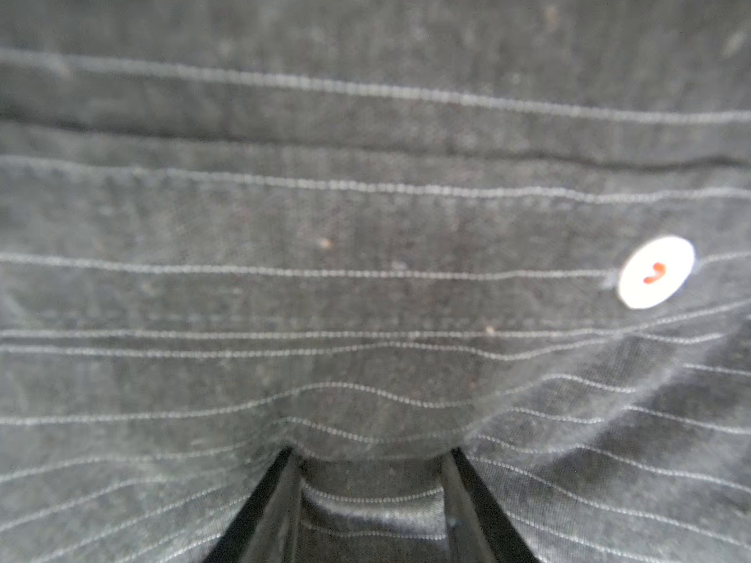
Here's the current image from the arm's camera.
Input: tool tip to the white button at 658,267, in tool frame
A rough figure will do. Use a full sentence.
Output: The displacement from the fingertips to the white button at 658,267 in the end-effector frame is 61 millimetres right, 59 millimetres up and 0 millimetres forward.
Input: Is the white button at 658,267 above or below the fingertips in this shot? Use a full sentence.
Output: In the shot, the white button at 658,267 is above the fingertips.
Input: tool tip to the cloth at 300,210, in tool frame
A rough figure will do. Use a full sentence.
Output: The displacement from the fingertips to the cloth at 300,210 in the end-effector frame is 12 millimetres left, 71 millimetres up and 3 millimetres back.
